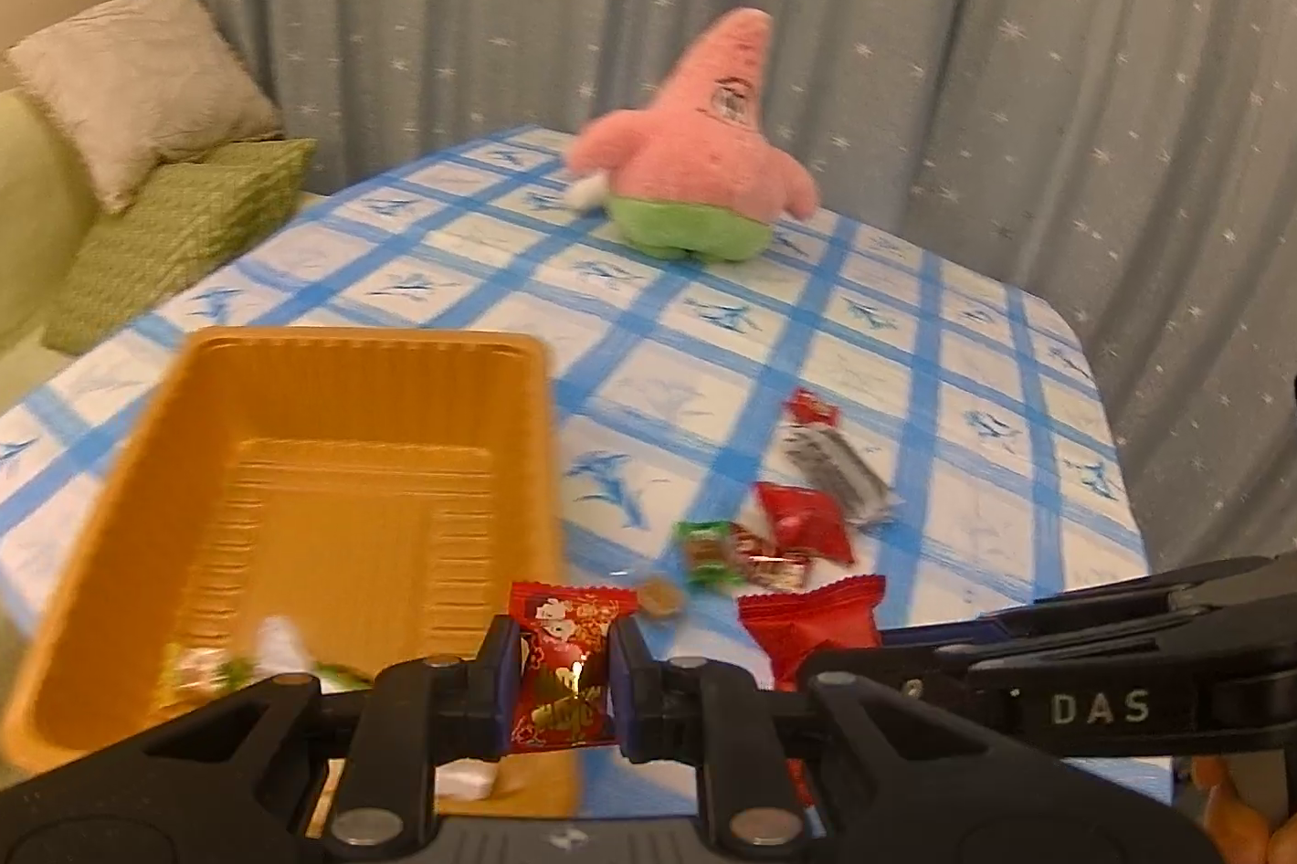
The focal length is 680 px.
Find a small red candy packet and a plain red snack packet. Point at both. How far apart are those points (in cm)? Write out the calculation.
Small red candy packet: pixel (791, 627), depth ≈ 19.0 cm
Plain red snack packet: pixel (806, 520), depth ≈ 34.7 cm
Offset in the image plane ≈ 6.4 cm
Depth offset = 34.7 − 19.0 = 15.7 cm
Total distance = √(offset in the image plane² + depth offset²) = √(6.4² + 15.7²) = 17.0 cm
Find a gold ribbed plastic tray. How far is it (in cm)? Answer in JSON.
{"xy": [354, 483], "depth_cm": 37.0}
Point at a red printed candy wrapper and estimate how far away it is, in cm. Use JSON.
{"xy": [563, 685], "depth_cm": 14.1}
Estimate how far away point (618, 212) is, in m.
0.58
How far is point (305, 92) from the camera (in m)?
1.09
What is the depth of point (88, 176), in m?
0.94
